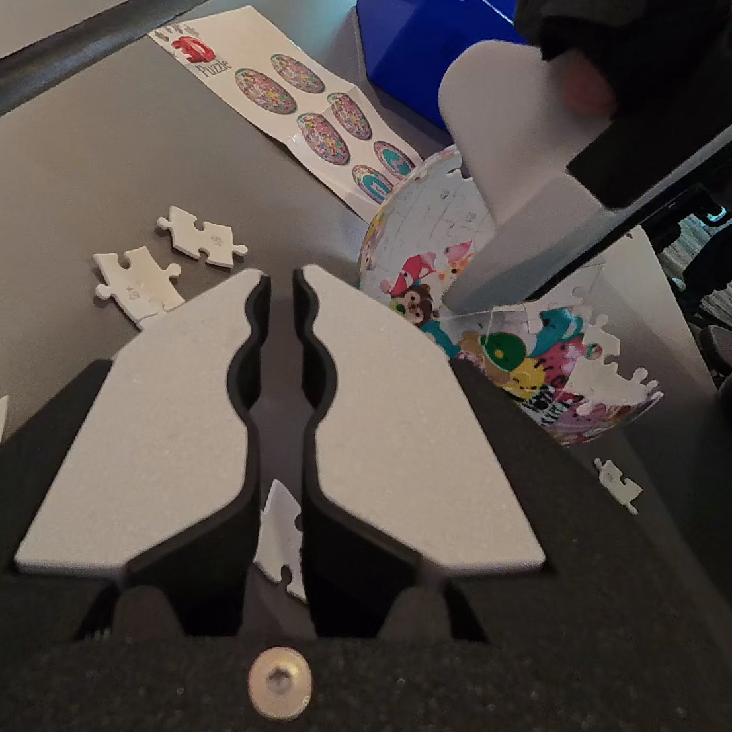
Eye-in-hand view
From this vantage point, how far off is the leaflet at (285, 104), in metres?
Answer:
approximately 0.34 m
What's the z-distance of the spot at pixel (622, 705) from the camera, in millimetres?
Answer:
approximately 59 mm
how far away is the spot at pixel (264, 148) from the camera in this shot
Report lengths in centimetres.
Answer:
approximately 30 cm
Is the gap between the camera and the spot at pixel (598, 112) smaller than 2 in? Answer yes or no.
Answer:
no
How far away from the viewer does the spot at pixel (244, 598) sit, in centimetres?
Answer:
approximately 17 cm
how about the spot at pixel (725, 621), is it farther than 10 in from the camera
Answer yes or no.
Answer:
yes
